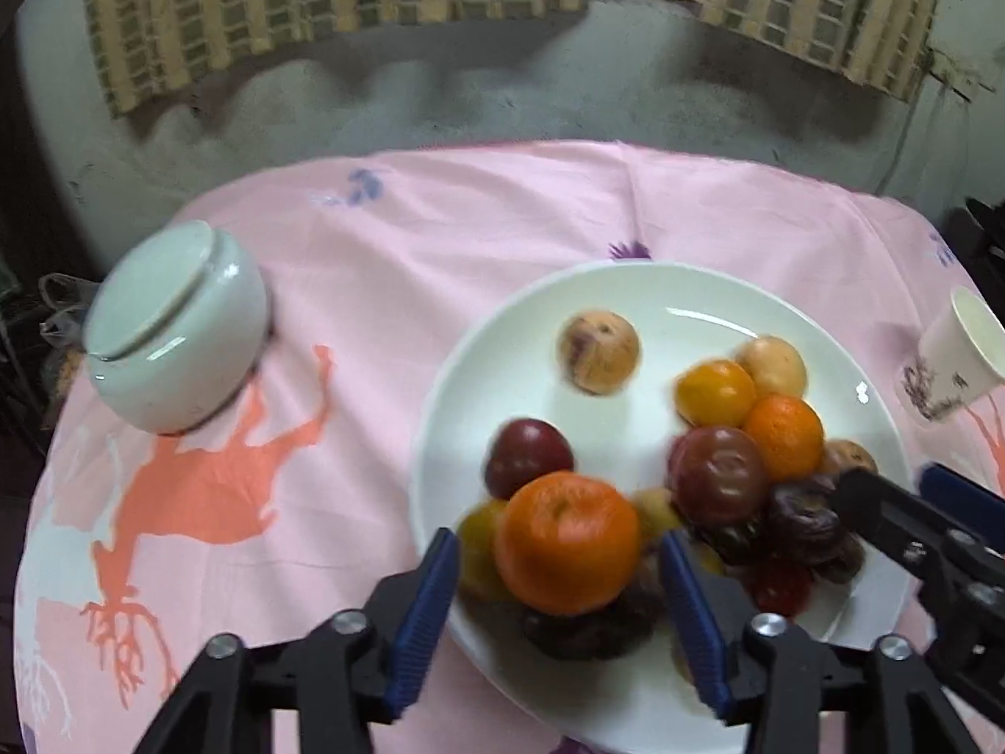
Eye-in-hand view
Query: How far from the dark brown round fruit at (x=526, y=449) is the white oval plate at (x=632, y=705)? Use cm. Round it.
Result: ~11 cm
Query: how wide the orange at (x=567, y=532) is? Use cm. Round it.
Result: ~4 cm
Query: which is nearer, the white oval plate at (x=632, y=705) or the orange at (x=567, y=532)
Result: the orange
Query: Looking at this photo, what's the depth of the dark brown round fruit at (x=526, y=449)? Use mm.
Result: ~178 mm
